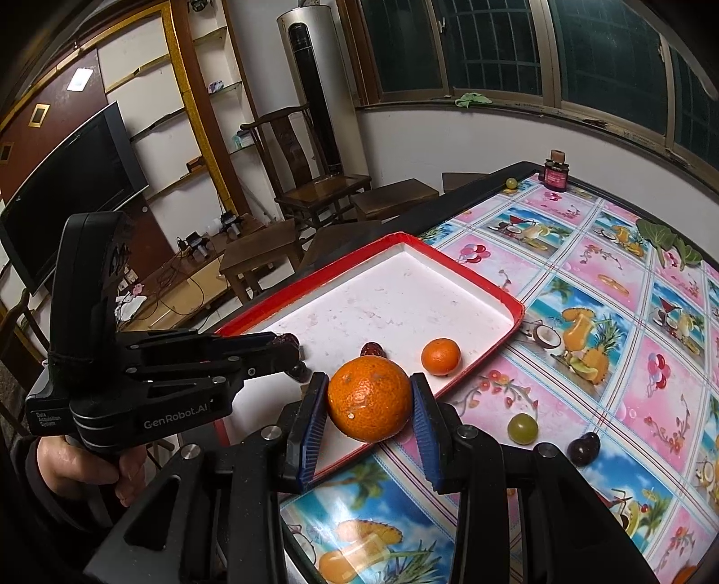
Question: Centring the green grape horizontally in the frame: does it need to travel right or left?
Answer: left

Question: Taking the large orange at <370, 399> as reference, does the green grape lie to the right or left of it in the picture?
Answer: right

Question: Is the large orange at <370, 399> too wide for a 50 millimeters grip? Answer yes or no.
Answer: No.

Question: To get to the dark plum-like fruit at <583, 448> in this view, which way must the large orange at <370, 399> slide, left or right?
Answer: right

